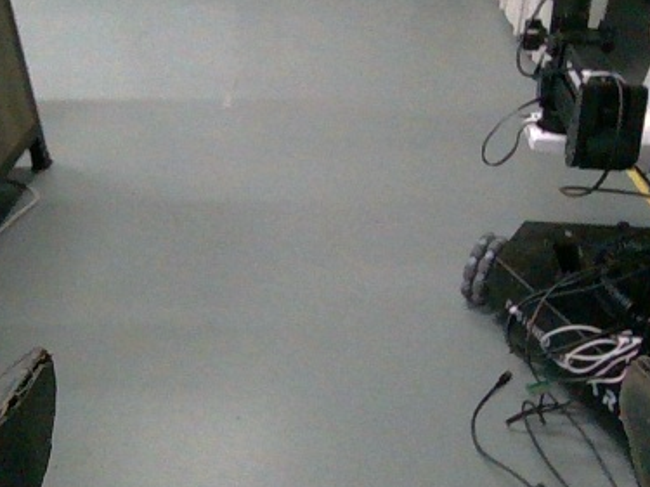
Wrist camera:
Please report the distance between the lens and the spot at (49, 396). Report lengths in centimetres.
9.6 centimetres.

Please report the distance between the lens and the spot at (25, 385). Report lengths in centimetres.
8.7 centimetres.

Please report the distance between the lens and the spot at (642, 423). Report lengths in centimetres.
9.9 centimetres.

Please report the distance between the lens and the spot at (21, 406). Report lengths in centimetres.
8.5 centimetres.

